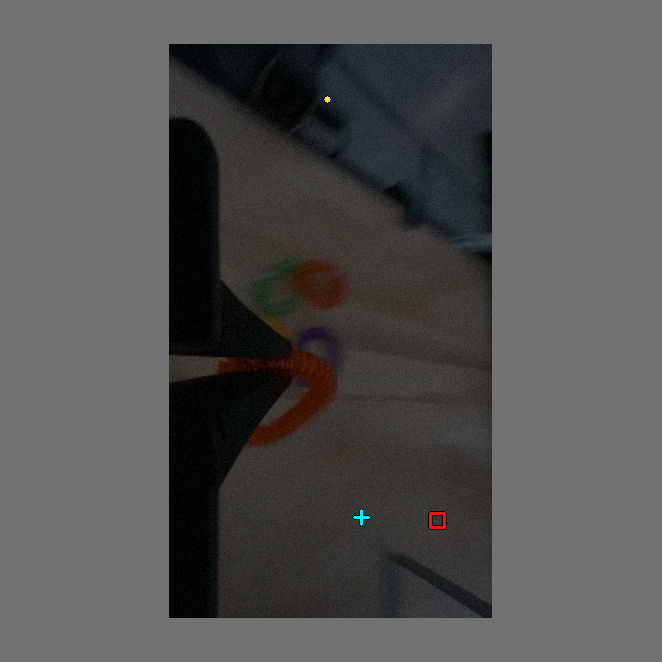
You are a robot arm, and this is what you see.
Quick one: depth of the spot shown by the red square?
295 millimetres
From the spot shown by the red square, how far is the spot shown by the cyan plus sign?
108 millimetres
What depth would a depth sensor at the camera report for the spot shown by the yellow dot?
233 millimetres
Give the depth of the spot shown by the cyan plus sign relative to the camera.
240 millimetres
